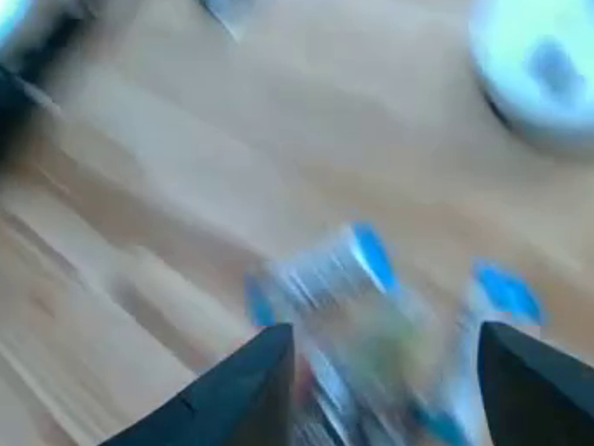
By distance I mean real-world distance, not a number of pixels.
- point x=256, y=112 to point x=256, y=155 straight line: 4 centimeters.
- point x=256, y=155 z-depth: 42 centimeters.
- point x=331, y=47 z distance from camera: 43 centimeters.
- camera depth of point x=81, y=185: 49 centimeters.
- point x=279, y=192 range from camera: 40 centimeters.
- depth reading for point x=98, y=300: 43 centimeters.
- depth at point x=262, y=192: 41 centimeters.
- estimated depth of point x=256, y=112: 44 centimeters.
